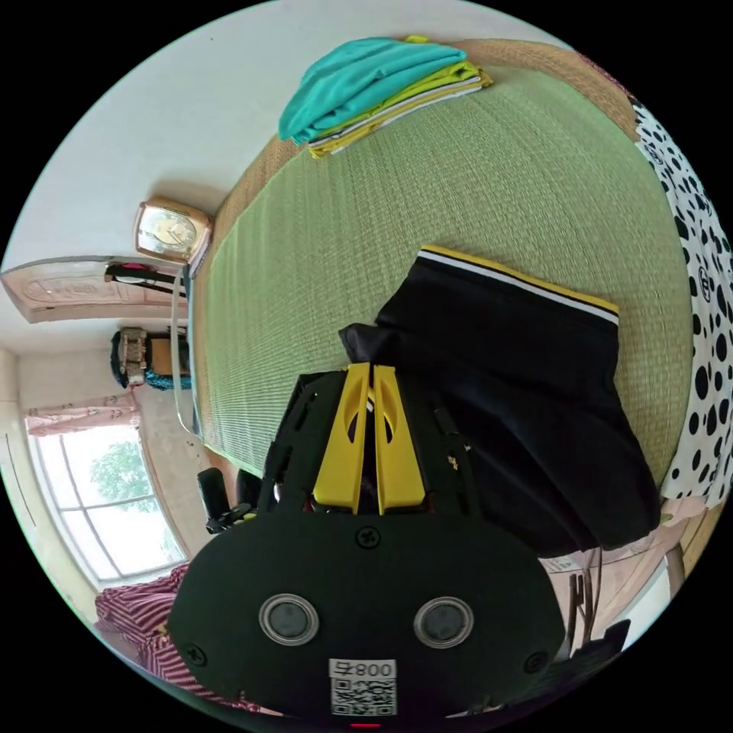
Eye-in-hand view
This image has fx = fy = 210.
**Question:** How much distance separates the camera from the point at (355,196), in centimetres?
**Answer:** 23 cm

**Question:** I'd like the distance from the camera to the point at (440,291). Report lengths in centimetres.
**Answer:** 18 cm

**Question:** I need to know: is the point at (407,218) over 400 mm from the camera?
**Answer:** no

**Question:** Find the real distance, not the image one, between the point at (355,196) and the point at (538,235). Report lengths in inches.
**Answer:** 9 in

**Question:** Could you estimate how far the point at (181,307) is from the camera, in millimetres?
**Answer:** 1410 mm

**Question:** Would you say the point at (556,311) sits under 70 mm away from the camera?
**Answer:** no

